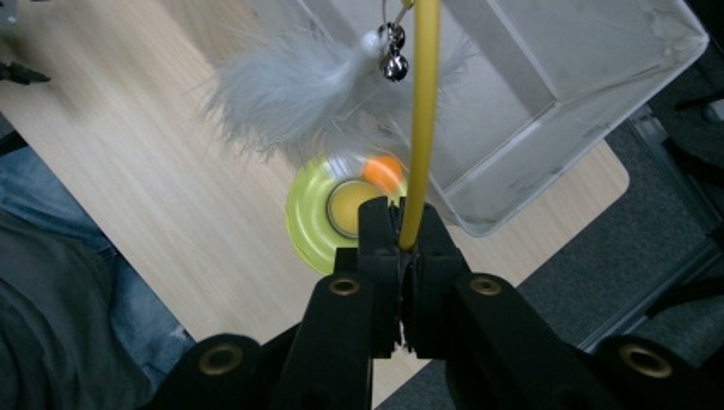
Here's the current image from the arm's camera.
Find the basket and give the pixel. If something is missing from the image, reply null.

<545, 111>

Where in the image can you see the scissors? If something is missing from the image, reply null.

null

